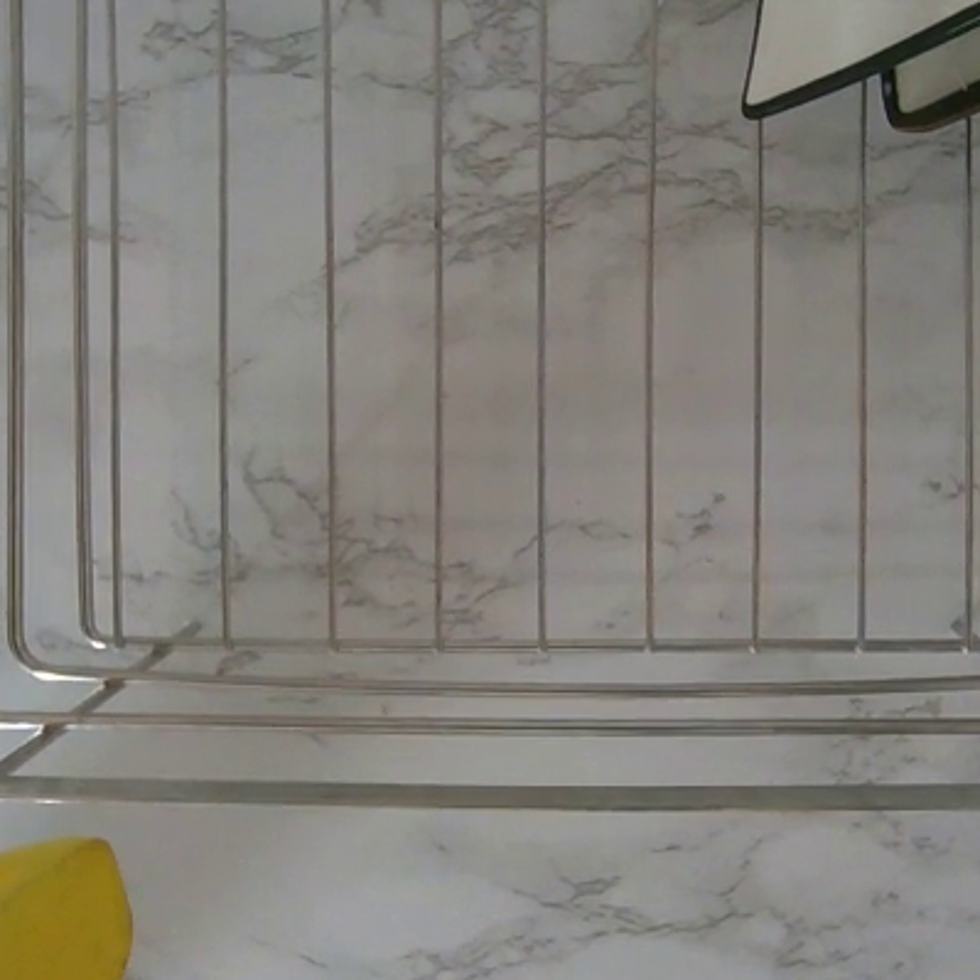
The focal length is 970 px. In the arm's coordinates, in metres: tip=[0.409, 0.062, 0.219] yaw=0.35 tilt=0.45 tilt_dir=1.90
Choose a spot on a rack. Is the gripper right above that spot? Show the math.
Rack: at (548, 733)
Where the gripper would land: (599, 652)
Offset right in the picture ≈ -0.015 m
Offset up in the picture ≈ -0.023 m
Picture right, in the arm's axes = (cos(yaw), sin(yaw)) = (cos(0.35), sin(0.35)) = (0.939, 0.343)
Picture up, in the arm's axes = (-sin(yaw), cos(yaw)) = (-0.343, 0.939)
Move = offset right · picture right + offset up · picture up = -0.015 · (0.939, 0.343) + (-0.023) · (-0.343, 0.939) = (-0.006, -0.027) m
Goal = tip + move = (0.409, 0.062) + (-0.006, -0.027) = (0.403, 0.035) m
Length of the move = √((-0.006)² + (-0.027)²) = 0.028 m
Lined up (within 0.02 m)? 0.028 ≥ 0.02, so no
